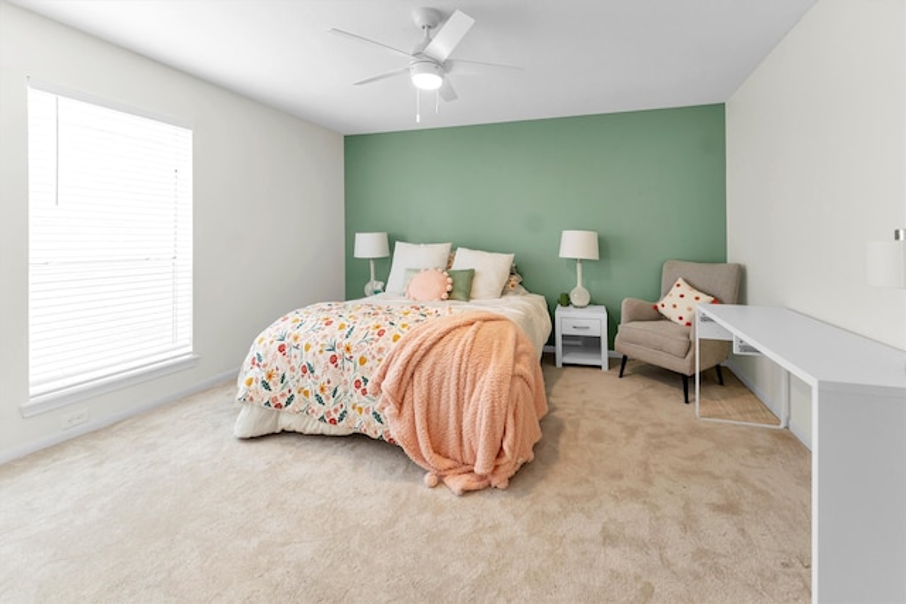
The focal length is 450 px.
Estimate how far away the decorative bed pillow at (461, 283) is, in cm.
408.2
